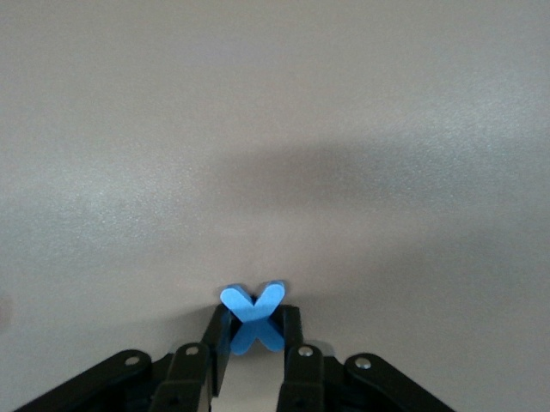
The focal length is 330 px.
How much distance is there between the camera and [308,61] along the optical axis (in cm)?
15.4

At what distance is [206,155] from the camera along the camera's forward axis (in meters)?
0.15

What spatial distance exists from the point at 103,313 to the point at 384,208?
0.14 m

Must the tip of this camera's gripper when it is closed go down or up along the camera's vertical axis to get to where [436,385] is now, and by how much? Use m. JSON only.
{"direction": "down", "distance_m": 0.027}

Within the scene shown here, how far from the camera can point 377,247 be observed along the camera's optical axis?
0.528 ft

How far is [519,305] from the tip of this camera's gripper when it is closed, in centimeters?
13.2

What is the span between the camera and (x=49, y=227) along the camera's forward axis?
6.08 inches

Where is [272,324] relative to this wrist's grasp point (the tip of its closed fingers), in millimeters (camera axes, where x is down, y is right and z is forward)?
(-8, 8, -8)

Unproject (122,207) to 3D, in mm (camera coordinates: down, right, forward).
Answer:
(-1, -73, 155)

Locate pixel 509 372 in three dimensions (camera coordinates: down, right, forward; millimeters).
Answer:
(82, 117, 167)

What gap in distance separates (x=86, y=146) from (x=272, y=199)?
90 mm

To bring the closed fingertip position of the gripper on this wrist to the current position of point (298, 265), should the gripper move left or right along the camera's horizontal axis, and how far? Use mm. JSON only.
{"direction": "right", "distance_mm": 20}

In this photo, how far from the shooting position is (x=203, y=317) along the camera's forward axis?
0.16m

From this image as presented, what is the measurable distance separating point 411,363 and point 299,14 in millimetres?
177

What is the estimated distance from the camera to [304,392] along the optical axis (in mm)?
89

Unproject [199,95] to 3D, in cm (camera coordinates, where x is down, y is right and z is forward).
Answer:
(-5.3, -3.6, 15.4)

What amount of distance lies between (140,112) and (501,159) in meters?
0.17

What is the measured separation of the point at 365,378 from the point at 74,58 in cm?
17.7

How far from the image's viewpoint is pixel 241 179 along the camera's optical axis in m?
0.16

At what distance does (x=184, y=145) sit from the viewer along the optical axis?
155 millimetres

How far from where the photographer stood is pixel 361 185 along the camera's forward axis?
0.521 ft
